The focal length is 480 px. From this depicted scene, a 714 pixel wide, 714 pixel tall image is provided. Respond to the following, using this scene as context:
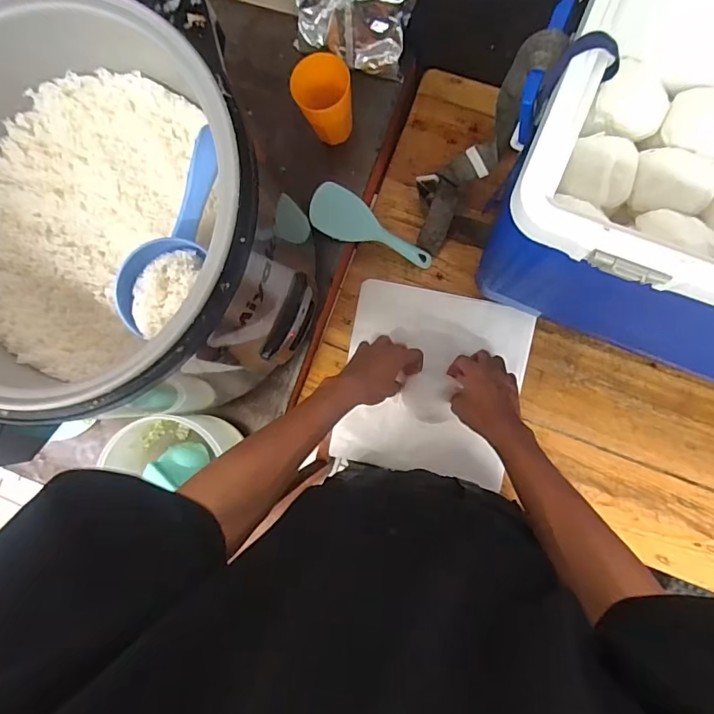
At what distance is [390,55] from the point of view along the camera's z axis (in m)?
0.66

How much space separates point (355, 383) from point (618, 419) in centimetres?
39.7

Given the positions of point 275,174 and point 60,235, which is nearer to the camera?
point 60,235

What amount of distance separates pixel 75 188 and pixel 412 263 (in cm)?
43.7

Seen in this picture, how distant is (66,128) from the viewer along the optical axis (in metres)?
0.51

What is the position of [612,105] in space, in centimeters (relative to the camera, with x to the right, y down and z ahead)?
(29.0, -28.5, 54.3)

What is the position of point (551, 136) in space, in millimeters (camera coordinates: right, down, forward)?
(155, -176, 383)

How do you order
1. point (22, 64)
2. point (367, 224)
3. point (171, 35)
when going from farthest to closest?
1. point (367, 224)
2. point (22, 64)
3. point (171, 35)

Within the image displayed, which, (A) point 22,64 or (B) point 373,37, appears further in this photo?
(B) point 373,37

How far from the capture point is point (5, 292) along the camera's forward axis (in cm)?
50.0

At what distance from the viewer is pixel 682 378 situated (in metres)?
0.67

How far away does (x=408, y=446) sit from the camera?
70.3 centimetres

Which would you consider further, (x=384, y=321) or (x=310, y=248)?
(x=384, y=321)

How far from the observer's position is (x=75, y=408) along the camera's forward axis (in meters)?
0.39

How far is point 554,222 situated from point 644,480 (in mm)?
478

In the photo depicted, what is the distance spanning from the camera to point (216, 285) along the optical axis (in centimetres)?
37.5

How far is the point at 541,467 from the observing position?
20.06 inches

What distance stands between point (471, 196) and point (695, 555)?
0.59 metres

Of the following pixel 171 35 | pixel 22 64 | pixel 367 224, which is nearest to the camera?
pixel 171 35

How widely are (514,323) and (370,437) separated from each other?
27.1cm

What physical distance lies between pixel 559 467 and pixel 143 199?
637mm

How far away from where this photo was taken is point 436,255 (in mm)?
720

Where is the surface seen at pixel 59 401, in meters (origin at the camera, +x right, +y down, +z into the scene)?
(-0.240, 0.036, 0.387)
